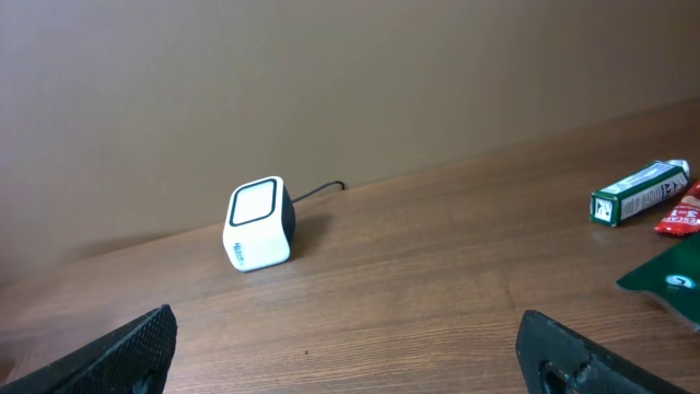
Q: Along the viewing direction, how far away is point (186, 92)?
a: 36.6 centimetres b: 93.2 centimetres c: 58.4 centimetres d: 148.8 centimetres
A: c
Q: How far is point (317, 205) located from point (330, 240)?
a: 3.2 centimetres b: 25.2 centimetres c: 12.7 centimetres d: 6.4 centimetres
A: c
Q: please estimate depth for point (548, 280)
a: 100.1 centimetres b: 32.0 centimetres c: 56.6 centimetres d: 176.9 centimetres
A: b
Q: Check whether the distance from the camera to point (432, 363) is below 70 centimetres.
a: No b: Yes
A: b
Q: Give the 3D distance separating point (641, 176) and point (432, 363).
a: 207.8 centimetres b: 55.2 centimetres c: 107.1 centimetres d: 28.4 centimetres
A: d
